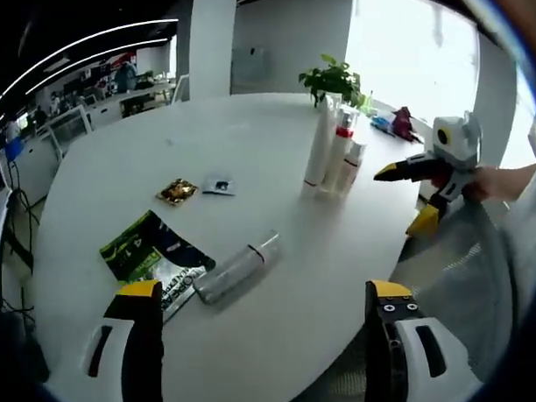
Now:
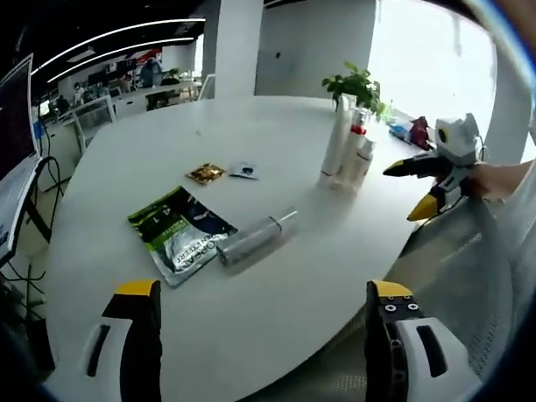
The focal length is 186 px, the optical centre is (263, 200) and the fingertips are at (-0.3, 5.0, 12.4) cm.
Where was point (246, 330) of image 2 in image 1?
[236, 371]
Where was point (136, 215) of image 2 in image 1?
[107, 248]
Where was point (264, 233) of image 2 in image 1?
[243, 265]
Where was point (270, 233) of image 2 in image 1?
[250, 265]
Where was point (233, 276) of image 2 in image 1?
[215, 315]
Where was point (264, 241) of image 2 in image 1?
[244, 277]
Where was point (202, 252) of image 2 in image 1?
[180, 290]
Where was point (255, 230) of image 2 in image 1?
[233, 262]
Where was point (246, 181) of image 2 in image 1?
[221, 198]
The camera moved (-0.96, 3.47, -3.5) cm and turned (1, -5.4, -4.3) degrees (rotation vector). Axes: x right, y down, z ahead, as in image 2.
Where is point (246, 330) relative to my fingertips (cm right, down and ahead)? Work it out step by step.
Match in image 1: (236, 371)
Lens distortion: too large to triangulate
Depth ~ 15.8 cm
Right of the camera ~ -1.7 cm
Down from the camera ~ 13.5 cm
From the fingertips = (right, down, depth) - fingertips = (-1.7, 13.5, 15.8) - (-0.3, 5.0, 12.4) = (-1.4, 8.5, 3.4) cm
Between the fingers? no
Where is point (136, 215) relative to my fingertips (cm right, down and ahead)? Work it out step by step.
Match in image 1: (107, 248)
Lens distortion: too large to triangulate
Depth ~ 25.9 cm
Right of the camera ~ -21.4 cm
Down from the camera ~ 2.5 cm
From the fingertips = (right, down, depth) - fingertips = (-21.4, 2.5, 25.9) - (-0.3, 5.0, 12.4) = (-21.1, -2.5, 13.5) cm
Between the fingers? no
